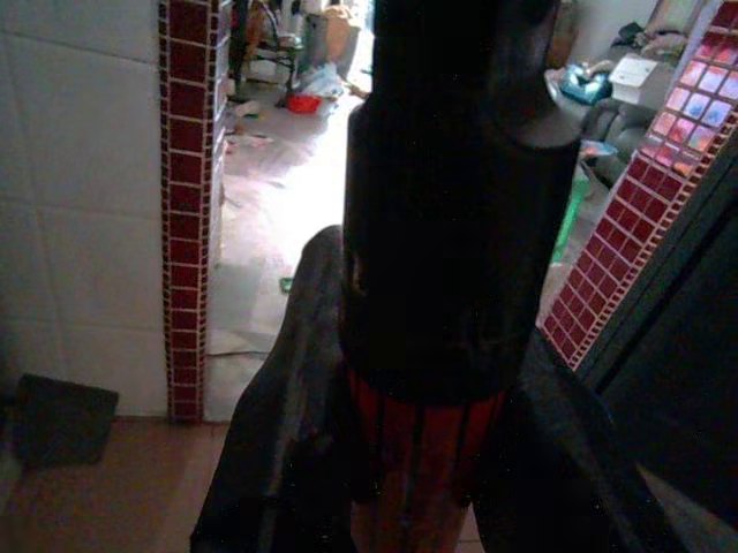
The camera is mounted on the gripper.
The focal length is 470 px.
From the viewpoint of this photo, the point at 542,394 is 6.1cm away.
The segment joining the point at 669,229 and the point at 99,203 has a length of 106.4cm.
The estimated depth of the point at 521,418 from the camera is 6.1cm.
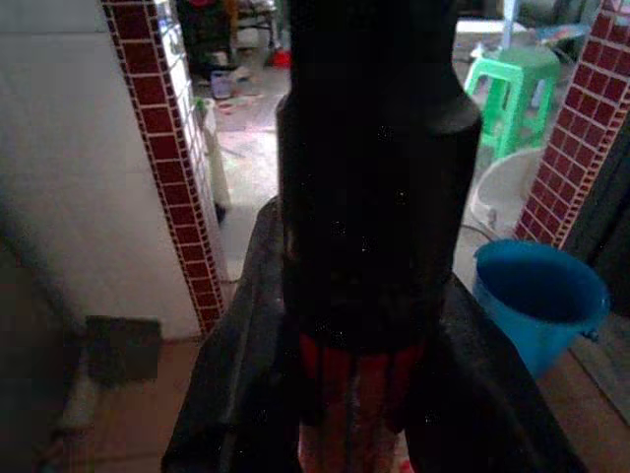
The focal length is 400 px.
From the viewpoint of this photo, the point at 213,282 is 93.3cm away.
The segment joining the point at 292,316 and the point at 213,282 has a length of 90.9cm.
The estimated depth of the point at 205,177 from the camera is 90.9cm.
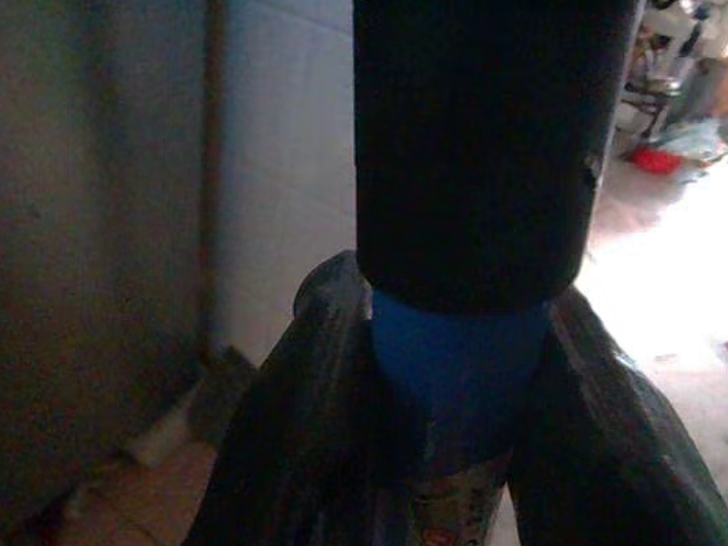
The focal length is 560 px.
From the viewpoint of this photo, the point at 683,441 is 6.0cm away.
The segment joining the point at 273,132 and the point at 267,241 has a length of 18.5cm.
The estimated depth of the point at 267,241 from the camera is 91.6cm.
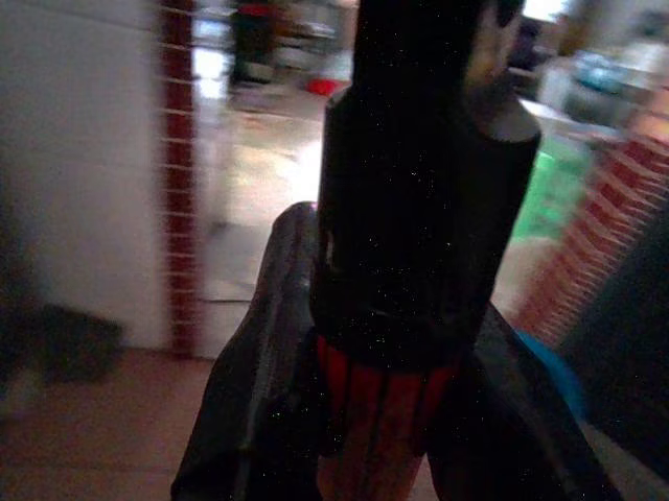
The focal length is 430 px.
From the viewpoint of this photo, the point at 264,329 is 6.2cm away.
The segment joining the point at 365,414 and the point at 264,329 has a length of 2.0cm.
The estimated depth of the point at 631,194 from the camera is 92.0cm.
